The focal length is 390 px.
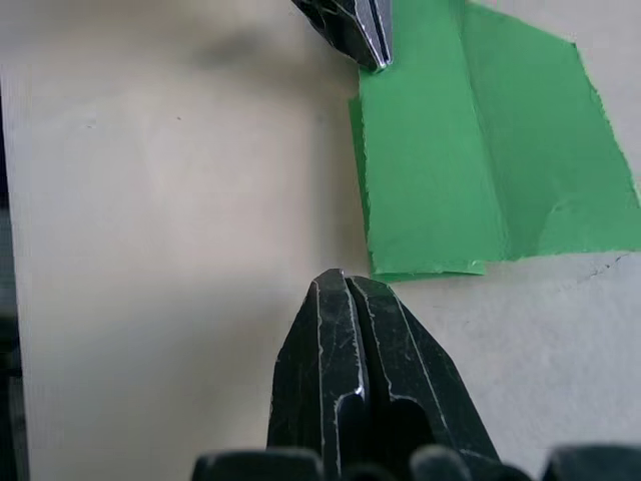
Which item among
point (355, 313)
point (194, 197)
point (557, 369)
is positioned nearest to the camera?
point (355, 313)

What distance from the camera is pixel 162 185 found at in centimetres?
13.9

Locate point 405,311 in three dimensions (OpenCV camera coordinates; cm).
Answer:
(1.6, 1.4, 7.5)

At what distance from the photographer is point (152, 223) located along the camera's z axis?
133 mm

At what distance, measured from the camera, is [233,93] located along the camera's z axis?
0.15 metres

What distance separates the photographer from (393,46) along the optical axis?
14.1 centimetres

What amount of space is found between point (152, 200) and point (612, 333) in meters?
0.15

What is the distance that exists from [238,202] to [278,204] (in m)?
0.01

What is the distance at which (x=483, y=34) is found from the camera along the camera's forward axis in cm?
14.1

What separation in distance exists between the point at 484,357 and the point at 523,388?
0.01m

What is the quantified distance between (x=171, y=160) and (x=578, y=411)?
0.15 metres

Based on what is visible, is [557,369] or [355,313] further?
[557,369]

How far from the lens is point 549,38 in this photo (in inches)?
5.44

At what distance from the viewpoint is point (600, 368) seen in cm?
10.5

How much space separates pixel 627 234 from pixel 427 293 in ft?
0.18

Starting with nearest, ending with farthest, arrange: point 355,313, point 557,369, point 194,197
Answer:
point 355,313 < point 557,369 < point 194,197

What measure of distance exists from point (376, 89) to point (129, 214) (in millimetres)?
95

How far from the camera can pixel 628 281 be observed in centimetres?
11.6

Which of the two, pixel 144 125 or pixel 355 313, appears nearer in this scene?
pixel 355 313

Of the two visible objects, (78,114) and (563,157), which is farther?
(78,114)

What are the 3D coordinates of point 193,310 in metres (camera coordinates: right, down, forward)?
(-0.037, 0.021, 0.116)

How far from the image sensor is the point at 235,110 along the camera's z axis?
0.495ft

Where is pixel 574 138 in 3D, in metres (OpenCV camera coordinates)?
(0.079, -0.031, 0.120)
